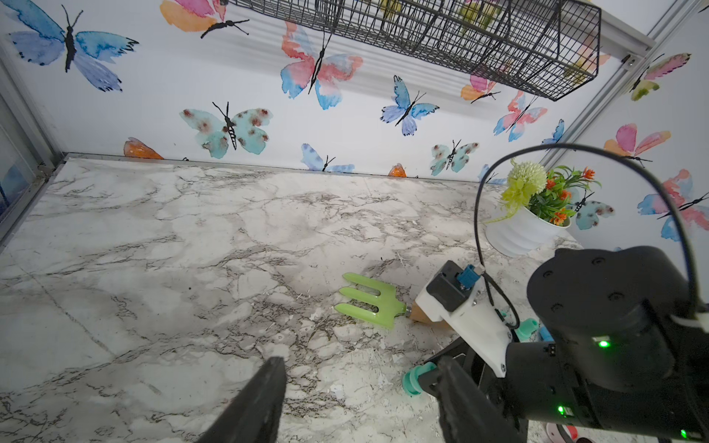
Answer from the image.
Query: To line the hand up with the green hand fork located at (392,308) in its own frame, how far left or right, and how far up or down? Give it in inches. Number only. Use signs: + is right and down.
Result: 2.1, 7.3
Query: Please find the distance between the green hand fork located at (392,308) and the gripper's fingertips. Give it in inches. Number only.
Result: 11.5
